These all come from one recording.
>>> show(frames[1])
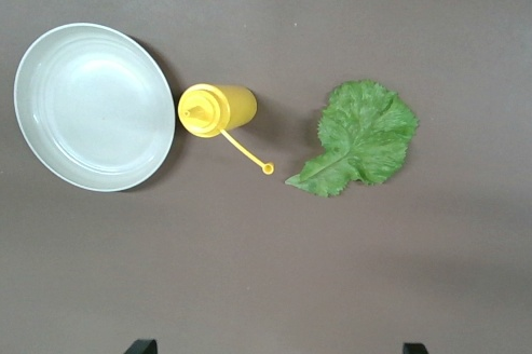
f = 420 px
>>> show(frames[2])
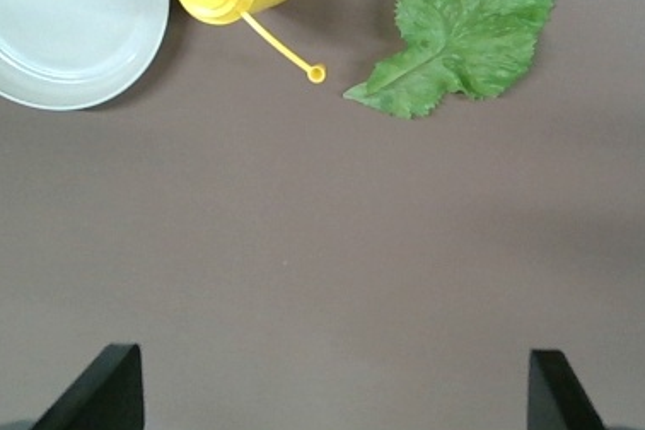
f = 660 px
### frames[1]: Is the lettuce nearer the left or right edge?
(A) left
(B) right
B

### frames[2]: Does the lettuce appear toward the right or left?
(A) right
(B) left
A

